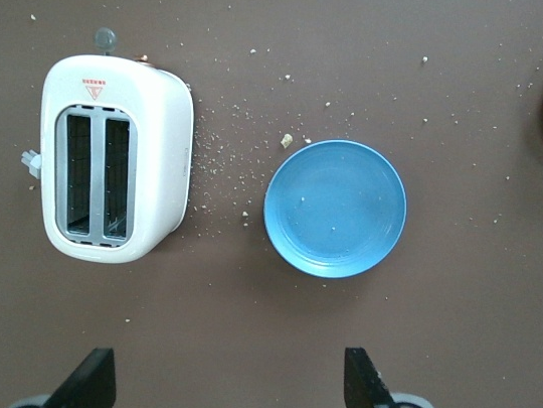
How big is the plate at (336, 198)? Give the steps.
True size ≈ 19.7 cm
Opposite edges: (263, 209), (405, 209)
Apparent size = 405 − 263 = 142 px
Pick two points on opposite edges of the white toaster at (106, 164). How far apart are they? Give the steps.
True size ≈ 21.6 cm
Opposite edges: (99, 261), (114, 58)
Apparent size = √((114 − 99)² + (261 − 58)²) = 204 px
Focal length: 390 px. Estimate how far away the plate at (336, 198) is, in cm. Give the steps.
Depth = focal length × true size / apparent size = 390 × 19.7 / 142 = 54.1 cm
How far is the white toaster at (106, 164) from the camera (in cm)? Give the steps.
Depth = focal length × true size / apparent size = 390 × 21.6 / 204 = 41.3 cm
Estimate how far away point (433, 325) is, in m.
0.60
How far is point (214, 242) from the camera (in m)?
0.59
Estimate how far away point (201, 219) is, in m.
0.58
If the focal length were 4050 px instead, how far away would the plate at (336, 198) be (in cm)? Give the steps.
Depth = focal length × true size / apparent size = 4050 × 19.7 / 142 = 561.9 cm
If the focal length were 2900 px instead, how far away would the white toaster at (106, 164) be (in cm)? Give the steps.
Depth = focal length × true size / apparent size = 2900 × 21.6 / 204 = 307.1 cm
